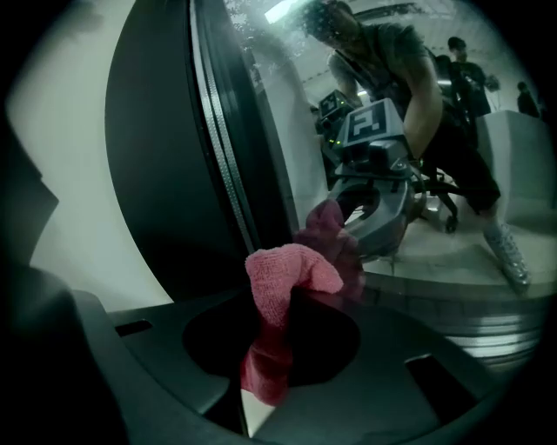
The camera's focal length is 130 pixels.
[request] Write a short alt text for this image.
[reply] Gripper holding a pink cloth against a reflective surface.
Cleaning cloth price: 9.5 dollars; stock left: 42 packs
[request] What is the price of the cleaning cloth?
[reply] 9.5 dollars
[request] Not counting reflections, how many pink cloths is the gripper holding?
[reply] One
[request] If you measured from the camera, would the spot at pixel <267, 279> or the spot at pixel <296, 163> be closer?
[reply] spot at pixel <267, 279>
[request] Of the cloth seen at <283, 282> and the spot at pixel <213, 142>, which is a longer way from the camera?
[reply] spot at pixel <213, 142>
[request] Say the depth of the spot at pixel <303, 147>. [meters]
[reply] 0.289
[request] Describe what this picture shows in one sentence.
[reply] A dark gripper holds a pink cloth against a shiny, reflective surface, which mirrors a person holding the device and other people in a bright room.
